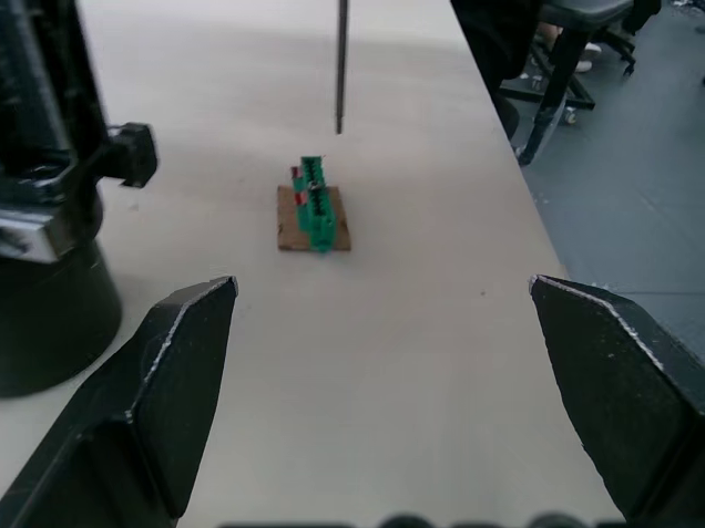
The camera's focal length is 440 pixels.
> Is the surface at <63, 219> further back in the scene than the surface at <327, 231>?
No
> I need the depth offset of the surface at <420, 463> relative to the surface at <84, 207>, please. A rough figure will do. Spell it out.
One inch
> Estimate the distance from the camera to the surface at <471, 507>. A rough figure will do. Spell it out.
Four inches
